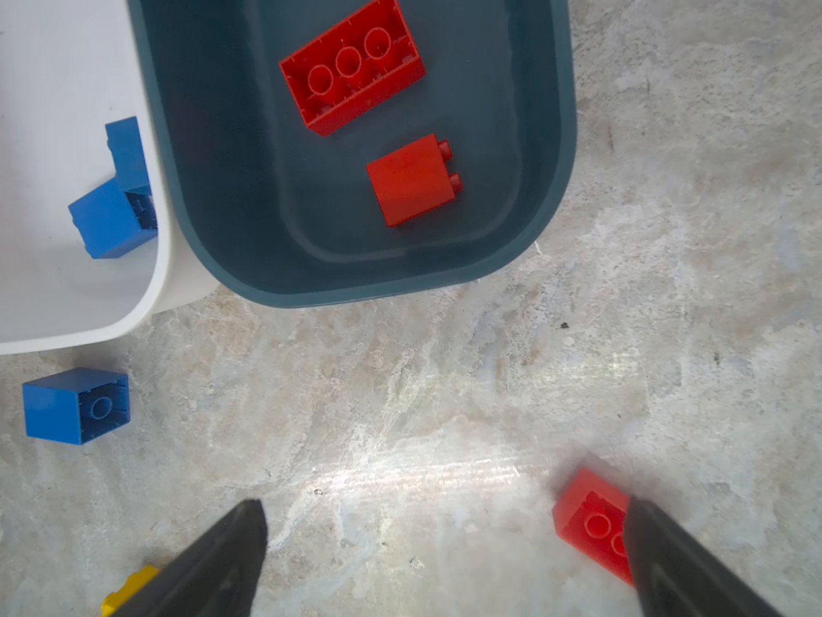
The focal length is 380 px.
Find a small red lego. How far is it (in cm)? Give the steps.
Pixel: (592, 505)
Edge pixels: (586, 555), (627, 495)
Size in the image = √((627 - 586)² + (555 - 495)²) = 73 px
Physical size ≈ 3.6 cm
Depth = focal length × physical size / size in the image = 380 × 3.6 / 73 = 18.7 cm
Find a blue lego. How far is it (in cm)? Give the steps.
Pixel: (76, 401)
Edge pixels: (74, 368), (78, 444)
Size in the image = √((78 - 74)² + (444 - 368)²) = 76 px
Physical size ≈ 4.7 cm
Depth = focal length × physical size / size in the image = 380 × 4.7 / 76 = 23.5 cm
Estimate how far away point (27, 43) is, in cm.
22.9
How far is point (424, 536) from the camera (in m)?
0.236
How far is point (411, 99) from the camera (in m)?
0.201
